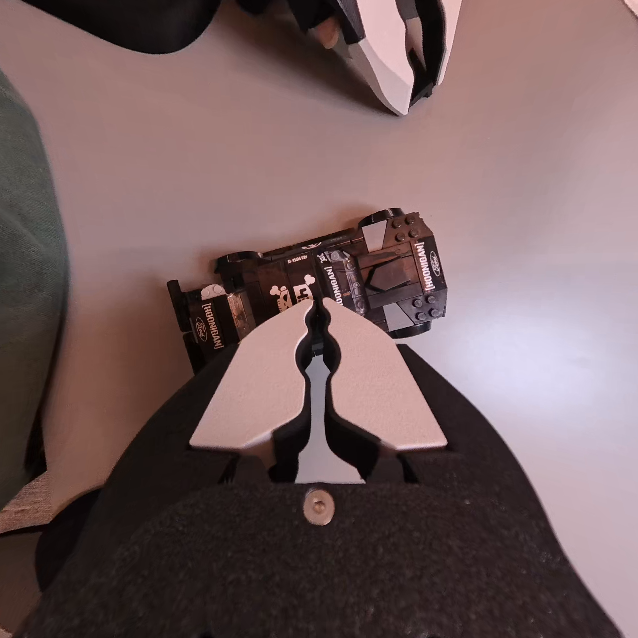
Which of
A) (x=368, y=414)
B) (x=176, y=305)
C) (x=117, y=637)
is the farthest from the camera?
(x=176, y=305)

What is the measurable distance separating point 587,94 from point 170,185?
0.288 metres

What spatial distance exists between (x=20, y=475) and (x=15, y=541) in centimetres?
14.4

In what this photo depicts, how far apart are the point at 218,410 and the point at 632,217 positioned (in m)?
0.279

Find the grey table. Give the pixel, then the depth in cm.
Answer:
(517, 207), 18.3 cm

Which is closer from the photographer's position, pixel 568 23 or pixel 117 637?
pixel 117 637

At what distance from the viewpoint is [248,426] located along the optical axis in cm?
6.8

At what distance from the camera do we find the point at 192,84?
183 mm

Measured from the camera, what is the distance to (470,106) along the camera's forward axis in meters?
0.180

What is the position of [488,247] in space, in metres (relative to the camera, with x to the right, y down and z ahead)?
(0.117, -0.049, 0.185)

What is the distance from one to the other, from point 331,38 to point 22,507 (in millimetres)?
532

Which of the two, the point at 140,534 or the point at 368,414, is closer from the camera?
the point at 140,534

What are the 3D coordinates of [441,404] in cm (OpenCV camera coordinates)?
(3.4, 2.4, 7.3)

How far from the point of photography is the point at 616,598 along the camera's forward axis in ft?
0.639

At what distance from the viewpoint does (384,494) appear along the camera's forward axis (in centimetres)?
5.1

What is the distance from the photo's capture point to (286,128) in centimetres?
18.3

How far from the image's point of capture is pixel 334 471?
0.194 meters

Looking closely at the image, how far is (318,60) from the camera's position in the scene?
0.593 ft
